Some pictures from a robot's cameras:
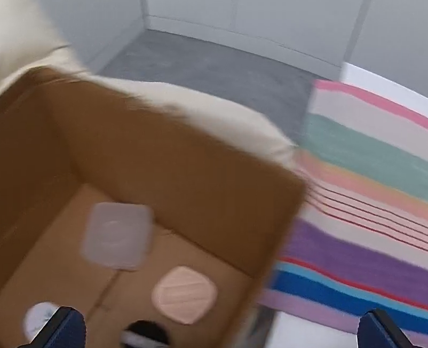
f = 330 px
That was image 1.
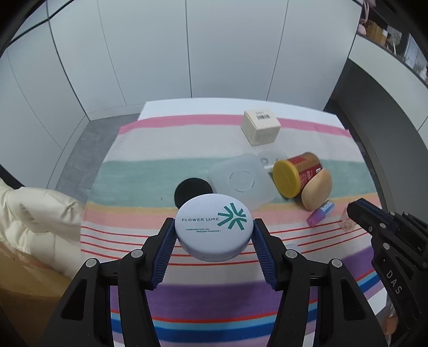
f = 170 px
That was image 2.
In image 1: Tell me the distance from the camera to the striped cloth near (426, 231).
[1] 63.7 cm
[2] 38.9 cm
2
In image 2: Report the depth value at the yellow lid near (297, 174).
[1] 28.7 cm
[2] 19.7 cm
2
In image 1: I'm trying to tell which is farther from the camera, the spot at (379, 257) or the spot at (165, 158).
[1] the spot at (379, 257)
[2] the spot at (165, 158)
1
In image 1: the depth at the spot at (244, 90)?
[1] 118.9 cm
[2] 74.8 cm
1
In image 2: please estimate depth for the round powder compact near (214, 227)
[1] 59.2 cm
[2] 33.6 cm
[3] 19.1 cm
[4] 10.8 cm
4
